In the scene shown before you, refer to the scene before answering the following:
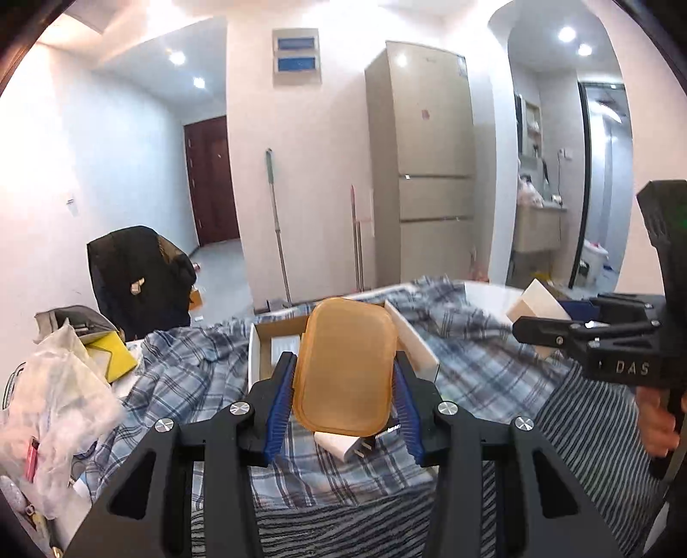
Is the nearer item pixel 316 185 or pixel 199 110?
pixel 316 185

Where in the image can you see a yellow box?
(110, 356)

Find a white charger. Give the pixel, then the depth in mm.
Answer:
(339, 444), 236 mm

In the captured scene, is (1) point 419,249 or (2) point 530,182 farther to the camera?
(2) point 530,182

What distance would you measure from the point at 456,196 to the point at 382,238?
56.8 centimetres

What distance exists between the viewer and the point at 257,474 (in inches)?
8.68

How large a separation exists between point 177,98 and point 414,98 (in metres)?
3.483

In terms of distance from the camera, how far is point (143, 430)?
0.744ft

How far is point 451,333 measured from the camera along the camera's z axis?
0.422 meters

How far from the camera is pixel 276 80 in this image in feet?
4.211

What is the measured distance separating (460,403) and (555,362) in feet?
0.599

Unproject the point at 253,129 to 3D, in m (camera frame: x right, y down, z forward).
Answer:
(-0.578, -1.035, 1.404)

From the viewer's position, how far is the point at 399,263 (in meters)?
1.500

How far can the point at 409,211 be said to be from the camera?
1366mm

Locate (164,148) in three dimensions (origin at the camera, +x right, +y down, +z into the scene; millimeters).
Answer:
(-2408, -1912, 2571)

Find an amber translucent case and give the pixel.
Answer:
(344,365)

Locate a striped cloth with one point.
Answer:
(593,434)

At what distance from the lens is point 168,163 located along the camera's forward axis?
277.1 centimetres

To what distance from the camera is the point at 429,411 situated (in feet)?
0.255

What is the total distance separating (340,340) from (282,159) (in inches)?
67.38

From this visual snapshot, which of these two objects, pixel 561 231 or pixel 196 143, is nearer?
pixel 561 231
